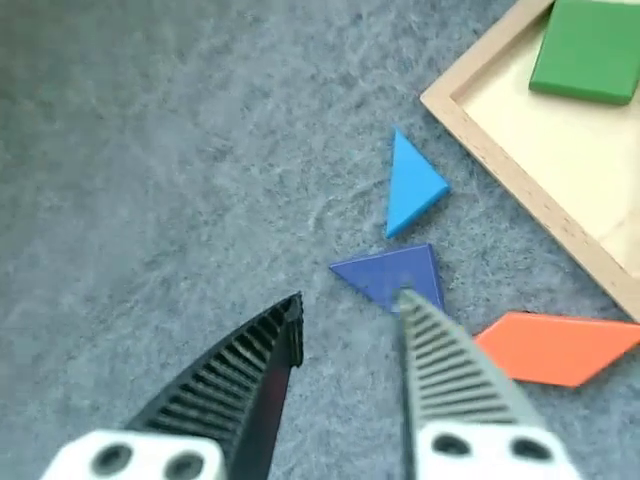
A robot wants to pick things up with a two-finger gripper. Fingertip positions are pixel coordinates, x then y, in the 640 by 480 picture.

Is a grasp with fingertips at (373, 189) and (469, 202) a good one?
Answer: Yes

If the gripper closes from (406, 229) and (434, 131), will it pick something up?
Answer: No

